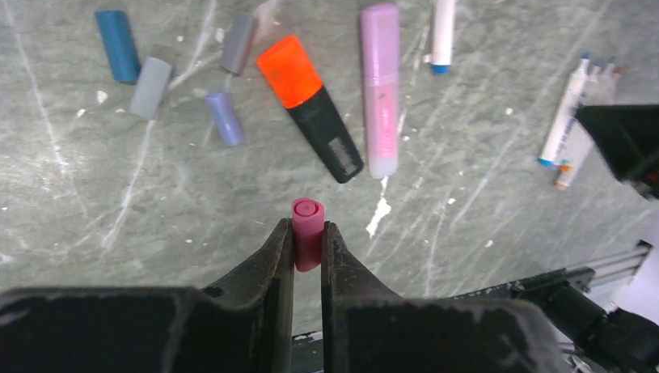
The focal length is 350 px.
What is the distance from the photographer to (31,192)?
178mm

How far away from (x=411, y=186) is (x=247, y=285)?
0.785ft

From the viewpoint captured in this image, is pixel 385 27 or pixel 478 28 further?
pixel 478 28

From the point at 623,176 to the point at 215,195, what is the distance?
0.315m

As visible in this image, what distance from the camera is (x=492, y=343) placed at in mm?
32

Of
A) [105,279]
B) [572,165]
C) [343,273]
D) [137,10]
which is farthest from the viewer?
[572,165]

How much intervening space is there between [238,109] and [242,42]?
0.132 feet

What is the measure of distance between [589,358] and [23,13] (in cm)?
63.5

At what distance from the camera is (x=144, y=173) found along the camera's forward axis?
0.653 ft

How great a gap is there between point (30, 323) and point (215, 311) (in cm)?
1.7

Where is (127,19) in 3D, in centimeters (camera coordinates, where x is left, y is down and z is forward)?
(9.6, -7.9, 16.2)

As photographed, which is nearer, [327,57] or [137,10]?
[137,10]

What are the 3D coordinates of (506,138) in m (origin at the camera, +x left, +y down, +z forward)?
(-0.166, -0.045, 0.327)

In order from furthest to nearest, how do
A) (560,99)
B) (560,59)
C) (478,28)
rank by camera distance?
(560,99) → (560,59) → (478,28)

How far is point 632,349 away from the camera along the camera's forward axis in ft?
1.368

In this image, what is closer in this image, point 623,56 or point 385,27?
point 385,27

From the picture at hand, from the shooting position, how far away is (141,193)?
20.3 centimetres

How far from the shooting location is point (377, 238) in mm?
311

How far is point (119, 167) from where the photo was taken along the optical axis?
0.629 feet

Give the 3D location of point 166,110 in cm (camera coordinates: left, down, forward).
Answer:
(8.9, -4.2, 18.9)

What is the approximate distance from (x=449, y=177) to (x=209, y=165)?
21.0 cm

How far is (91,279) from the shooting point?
8.42 inches

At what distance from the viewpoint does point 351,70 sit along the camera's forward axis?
0.227m
